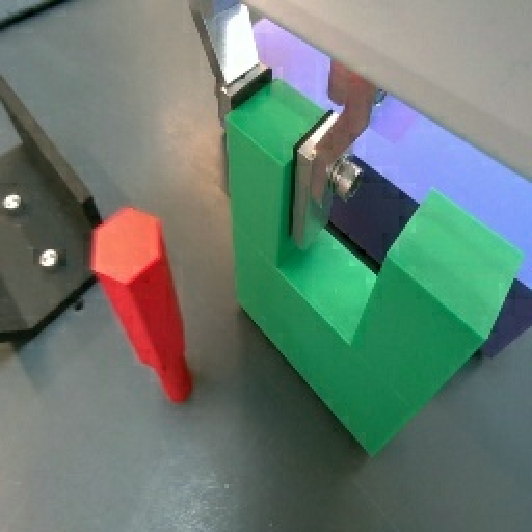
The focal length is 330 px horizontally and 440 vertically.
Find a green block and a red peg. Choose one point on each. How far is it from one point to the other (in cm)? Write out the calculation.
Green block: at (375, 350), depth ~ 12.6 cm
Red peg: at (129, 260), depth ~ 9.8 cm
Difference in the image plane ~ 8.8 cm
Depth difference = 12.6 - 9.8 = 2.8 cm
Total distance = sqrt(difference in the image plane**2 + depth difference**2) = sqrt(8.8**2 + 2.8**2) = 9.2 cm
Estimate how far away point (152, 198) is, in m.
0.240
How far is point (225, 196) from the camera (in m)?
0.245
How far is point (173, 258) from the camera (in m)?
0.219
